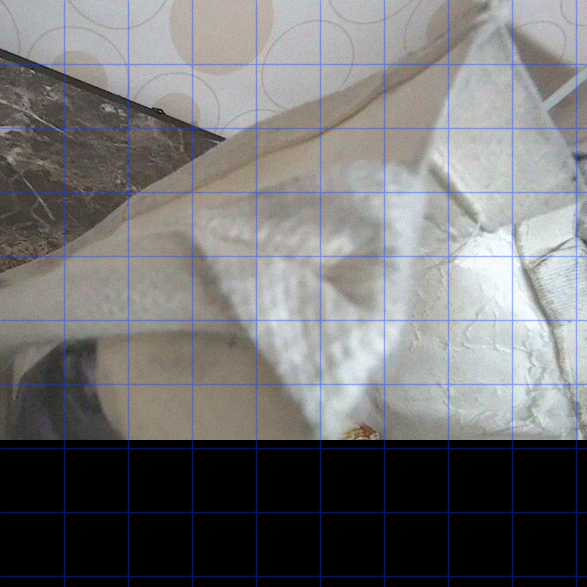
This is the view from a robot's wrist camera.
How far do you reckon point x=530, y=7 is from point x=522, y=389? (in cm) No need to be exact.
42 cm
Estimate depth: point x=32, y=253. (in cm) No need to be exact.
31 cm
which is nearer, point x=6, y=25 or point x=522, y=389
point x=522, y=389
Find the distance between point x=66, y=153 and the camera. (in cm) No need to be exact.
38 cm
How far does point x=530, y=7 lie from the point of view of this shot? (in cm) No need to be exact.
55 cm
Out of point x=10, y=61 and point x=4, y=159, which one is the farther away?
point x=10, y=61
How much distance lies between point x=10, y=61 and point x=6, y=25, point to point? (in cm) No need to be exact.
4 cm
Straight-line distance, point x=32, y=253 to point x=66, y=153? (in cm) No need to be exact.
10 cm
